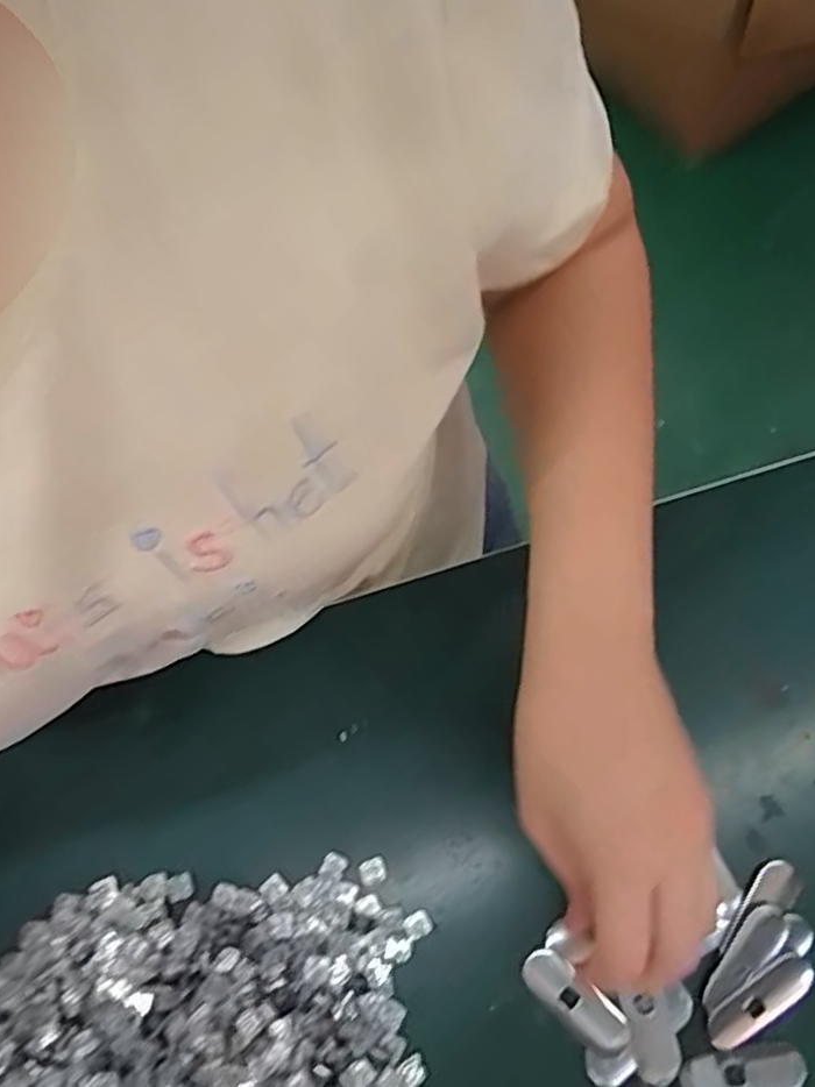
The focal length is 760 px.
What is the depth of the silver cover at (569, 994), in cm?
31.8
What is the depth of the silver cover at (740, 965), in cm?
31.9
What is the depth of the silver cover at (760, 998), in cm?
31.5
